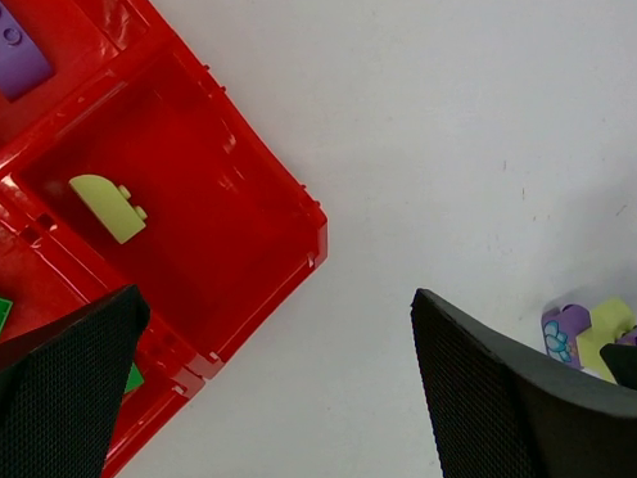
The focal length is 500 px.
Input: Estimate how far from the lens the surface at <357, 379> is. A rough figure will do. Reply in plain English.
Output: Estimated at 421 mm.
Input: Give the depth of the surface at <415, 48> relative to the camera. A rough figure will do. Reply in plain English.
Output: Maybe 418 mm.
Input: I'm wondering how far the surface at <373, 154> is from the surface at <378, 247>. A rough figure will do. Reply in plain English.
Output: Estimated: 76 mm.
